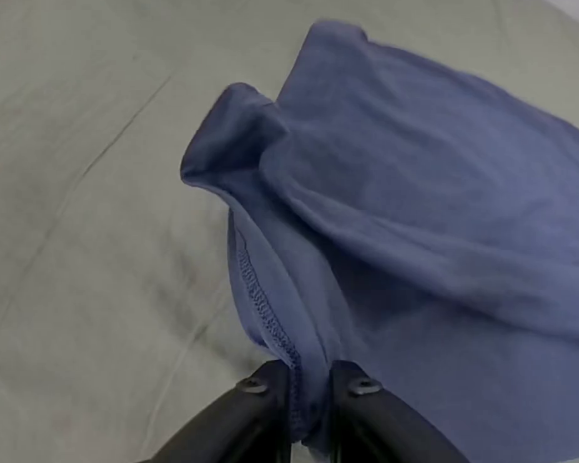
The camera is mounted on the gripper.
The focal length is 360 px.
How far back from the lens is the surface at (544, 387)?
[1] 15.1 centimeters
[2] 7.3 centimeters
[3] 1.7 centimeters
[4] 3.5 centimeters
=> [1] 15.1 centimeters
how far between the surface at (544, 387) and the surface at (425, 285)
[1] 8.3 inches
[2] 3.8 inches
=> [2] 3.8 inches
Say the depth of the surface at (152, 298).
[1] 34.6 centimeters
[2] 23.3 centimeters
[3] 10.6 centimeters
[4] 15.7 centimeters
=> [4] 15.7 centimeters
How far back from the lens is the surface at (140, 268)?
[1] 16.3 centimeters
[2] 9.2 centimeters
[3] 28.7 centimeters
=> [1] 16.3 centimeters
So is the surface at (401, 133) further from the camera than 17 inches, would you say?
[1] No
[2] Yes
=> [1] No
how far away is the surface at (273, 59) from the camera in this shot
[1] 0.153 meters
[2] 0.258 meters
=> [2] 0.258 meters
